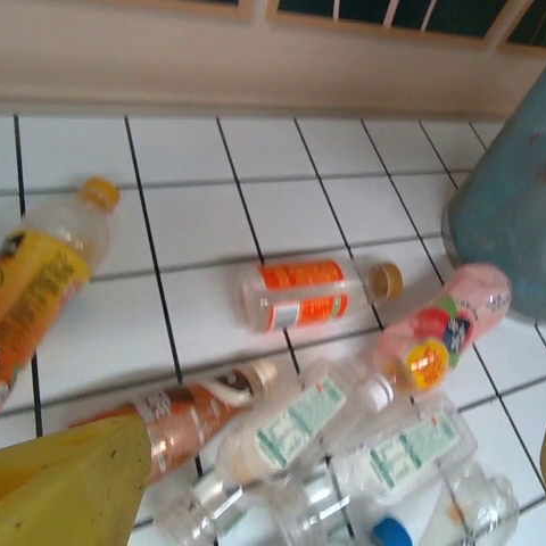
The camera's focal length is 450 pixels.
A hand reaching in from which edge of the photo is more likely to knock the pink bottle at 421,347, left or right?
right
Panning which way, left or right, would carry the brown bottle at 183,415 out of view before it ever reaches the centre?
right
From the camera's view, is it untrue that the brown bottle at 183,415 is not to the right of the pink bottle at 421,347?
no
